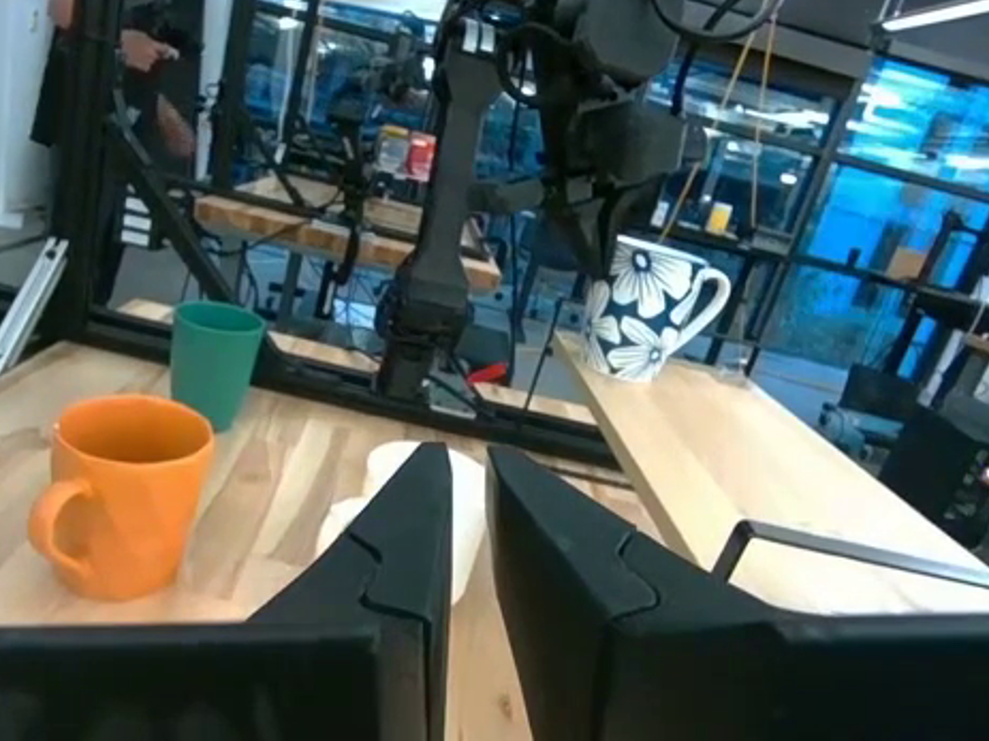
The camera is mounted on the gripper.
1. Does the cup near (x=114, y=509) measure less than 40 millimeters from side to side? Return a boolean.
False
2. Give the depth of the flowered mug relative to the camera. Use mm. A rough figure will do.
534 millimeters
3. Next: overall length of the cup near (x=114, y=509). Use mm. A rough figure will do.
121 millimeters
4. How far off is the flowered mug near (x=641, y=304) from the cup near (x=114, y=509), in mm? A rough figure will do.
392 millimeters
